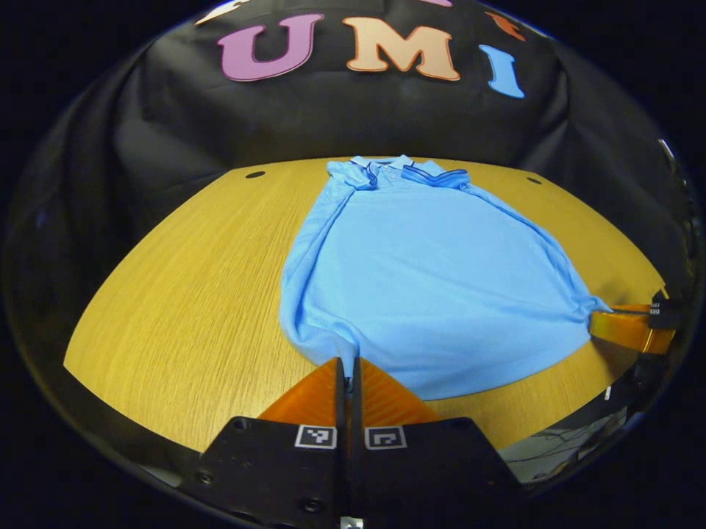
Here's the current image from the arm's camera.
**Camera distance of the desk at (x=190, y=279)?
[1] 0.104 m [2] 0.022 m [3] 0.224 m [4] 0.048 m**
[3]

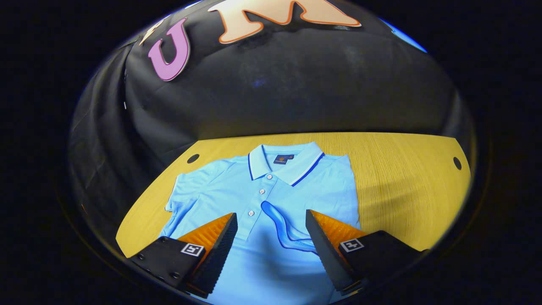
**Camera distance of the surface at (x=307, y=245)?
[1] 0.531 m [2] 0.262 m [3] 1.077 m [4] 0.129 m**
[4]

